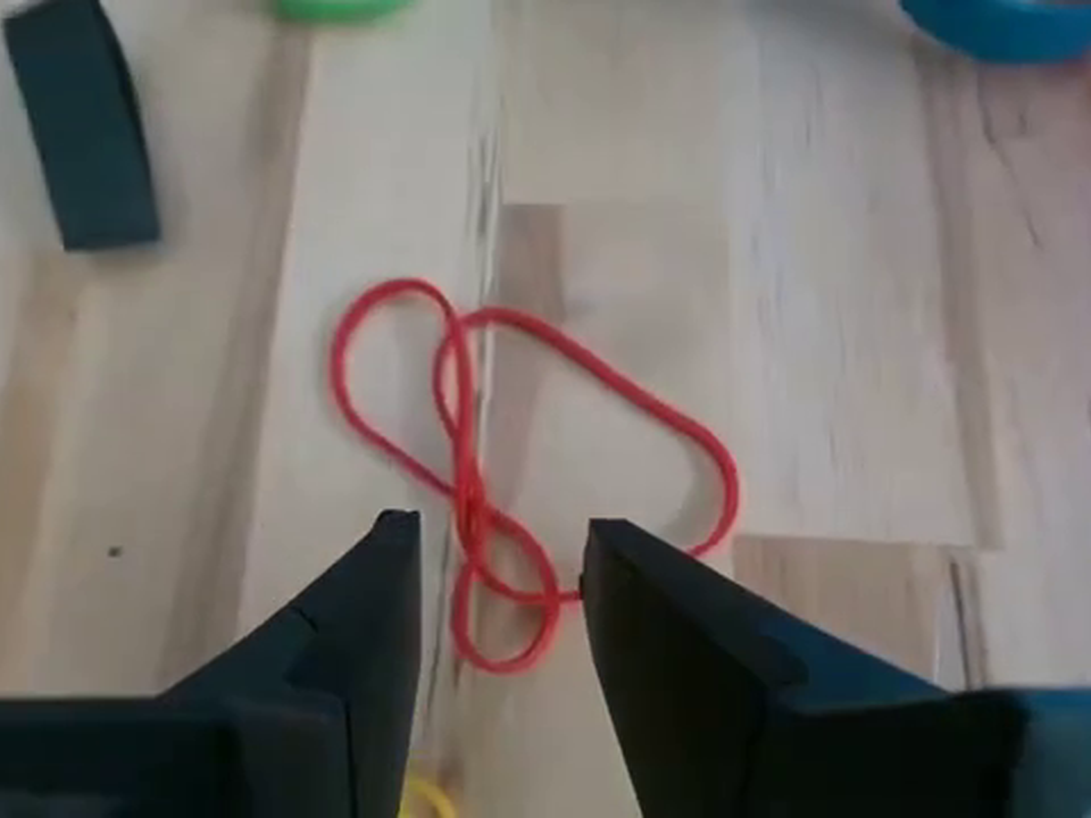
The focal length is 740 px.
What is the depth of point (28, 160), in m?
0.164
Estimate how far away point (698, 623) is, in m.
0.069
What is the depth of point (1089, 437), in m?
0.124
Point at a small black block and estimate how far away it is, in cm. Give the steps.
Position in the image: (71, 69)
Opposite edges: (35, 138), (136, 110)
Span in pixels = sqrt((136 - 35)^2 + (138 - 110)^2) = 105 px
Actual span ≈ 2.0 cm
Depth = focal length * actual span / span in pixels = 740 * 2.0 / 105 = 14.1 cm
